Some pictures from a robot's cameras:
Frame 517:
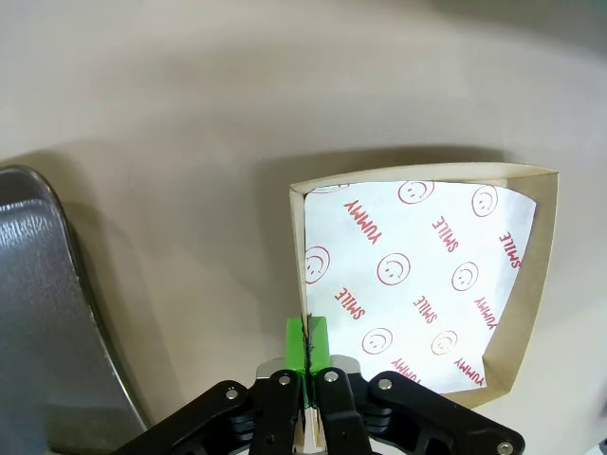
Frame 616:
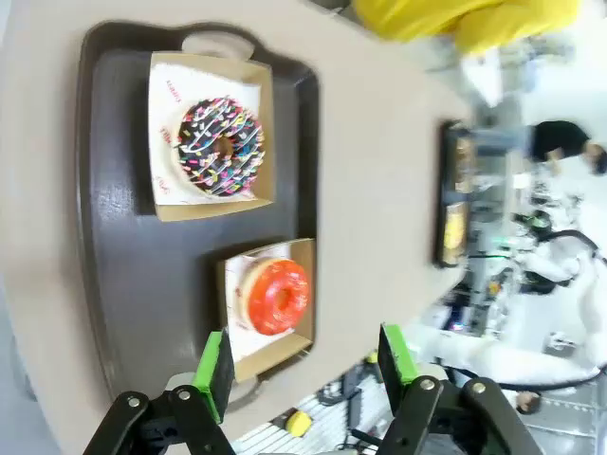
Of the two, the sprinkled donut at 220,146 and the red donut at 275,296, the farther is the red donut.
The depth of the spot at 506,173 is two hundred twenty-one centimetres.
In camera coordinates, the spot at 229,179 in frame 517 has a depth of fifteen centimetres.
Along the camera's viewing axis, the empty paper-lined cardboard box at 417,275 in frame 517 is sixteen centimetres out.
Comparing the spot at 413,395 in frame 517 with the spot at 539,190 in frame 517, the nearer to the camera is the spot at 413,395 in frame 517.
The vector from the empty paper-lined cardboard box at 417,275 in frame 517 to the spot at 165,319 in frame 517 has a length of thirteen centimetres.
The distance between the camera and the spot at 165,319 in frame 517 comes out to sixteen centimetres.
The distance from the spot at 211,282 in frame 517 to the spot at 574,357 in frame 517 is thirty centimetres.
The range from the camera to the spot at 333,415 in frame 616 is eighty-five centimetres.
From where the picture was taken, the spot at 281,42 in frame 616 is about thirty-nine centimetres away.
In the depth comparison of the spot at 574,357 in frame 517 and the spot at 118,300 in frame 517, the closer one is the spot at 118,300 in frame 517.
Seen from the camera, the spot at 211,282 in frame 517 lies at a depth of sixteen centimetres.
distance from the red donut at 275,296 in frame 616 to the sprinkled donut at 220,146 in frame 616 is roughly seventeen centimetres
